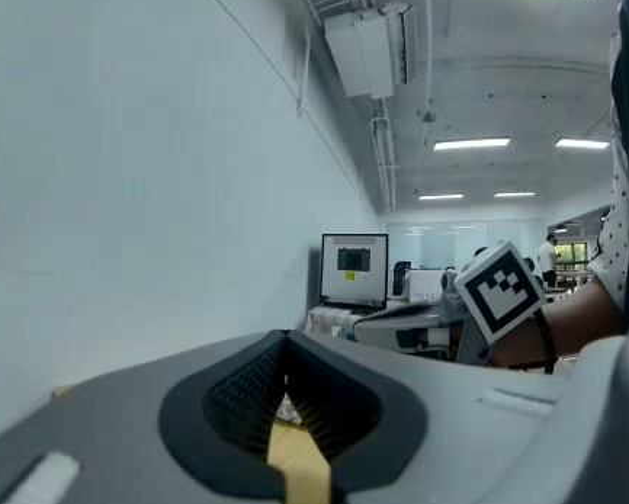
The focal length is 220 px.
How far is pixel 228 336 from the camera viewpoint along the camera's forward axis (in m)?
0.791

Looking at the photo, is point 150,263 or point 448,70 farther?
point 448,70

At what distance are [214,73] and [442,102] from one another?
371.6 cm

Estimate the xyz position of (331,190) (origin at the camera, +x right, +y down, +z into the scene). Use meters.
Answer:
(0.173, -0.575, 2.035)

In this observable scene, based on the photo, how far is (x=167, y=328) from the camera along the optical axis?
21.25 inches

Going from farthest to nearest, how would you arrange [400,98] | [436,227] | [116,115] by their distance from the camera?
[436,227]
[400,98]
[116,115]

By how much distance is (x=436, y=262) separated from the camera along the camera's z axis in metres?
5.639

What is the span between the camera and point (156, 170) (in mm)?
473

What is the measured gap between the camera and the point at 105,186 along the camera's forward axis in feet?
1.152

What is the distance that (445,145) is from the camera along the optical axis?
2.989 metres

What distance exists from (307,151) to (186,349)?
1.377 m

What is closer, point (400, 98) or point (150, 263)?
point (150, 263)

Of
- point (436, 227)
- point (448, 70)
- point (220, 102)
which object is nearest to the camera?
point (220, 102)

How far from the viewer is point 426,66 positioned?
2088 mm

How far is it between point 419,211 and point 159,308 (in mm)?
6437

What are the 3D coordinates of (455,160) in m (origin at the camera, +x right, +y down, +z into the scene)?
(3.388, -2.042, 4.549)

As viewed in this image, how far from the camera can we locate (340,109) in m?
2.596

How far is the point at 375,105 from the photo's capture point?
2.803 meters

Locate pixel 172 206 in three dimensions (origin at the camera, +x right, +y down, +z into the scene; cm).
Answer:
(-40.3, -12.2, 53.5)

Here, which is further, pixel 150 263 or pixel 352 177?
pixel 352 177

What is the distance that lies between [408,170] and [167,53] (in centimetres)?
574.4

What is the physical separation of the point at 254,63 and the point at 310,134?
0.732m

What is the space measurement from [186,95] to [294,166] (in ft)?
2.626
